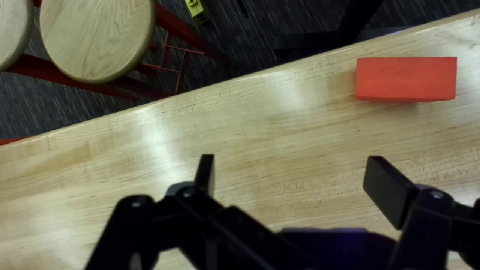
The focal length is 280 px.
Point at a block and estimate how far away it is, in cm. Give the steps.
Position in the image: (395, 79)
Opposite edges: (406, 57), (406, 102)
Size in the image = 102 − 57 = 45 px
True size ≈ 4.0 cm
Depth = focal length × true size ÷ size in the image = 280 × 4.0 ÷ 45 = 24.9 cm
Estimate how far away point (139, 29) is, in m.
0.708
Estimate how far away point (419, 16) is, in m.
1.203
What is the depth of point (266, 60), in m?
1.341
